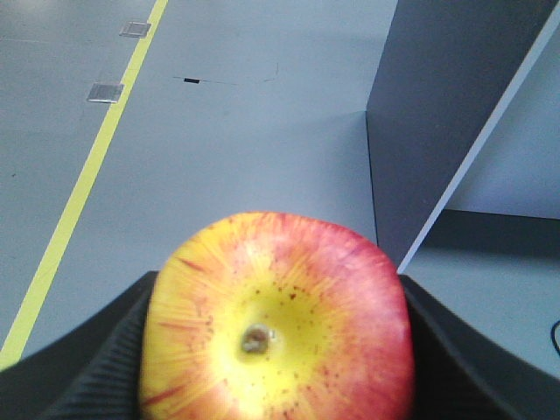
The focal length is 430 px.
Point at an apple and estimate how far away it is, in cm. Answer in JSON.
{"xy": [276, 319], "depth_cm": 10.0}
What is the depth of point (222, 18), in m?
2.072
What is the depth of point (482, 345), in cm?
9.1
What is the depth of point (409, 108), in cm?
115.9
